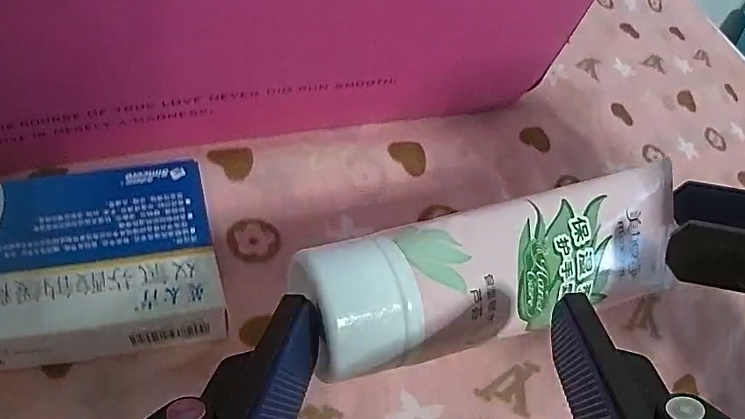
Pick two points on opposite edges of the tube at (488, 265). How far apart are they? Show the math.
True size ≈ 3.5 cm
Opposite edges: (474, 210), (506, 337)
Apparent size = √((506 - 474)² + (337 - 210)²) = 131 px
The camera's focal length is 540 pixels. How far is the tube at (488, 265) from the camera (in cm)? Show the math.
Distance from the camera = focal length × true size / apparent size = 540 × 3.5 / 131 = 14.4 cm
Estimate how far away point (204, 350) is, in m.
0.165
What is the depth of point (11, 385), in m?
0.128
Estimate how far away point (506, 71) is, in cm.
26.9
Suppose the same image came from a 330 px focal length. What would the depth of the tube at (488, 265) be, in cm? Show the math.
Distance from the camera = focal length × true size / apparent size = 330 × 3.5 / 131 = 8.8 cm
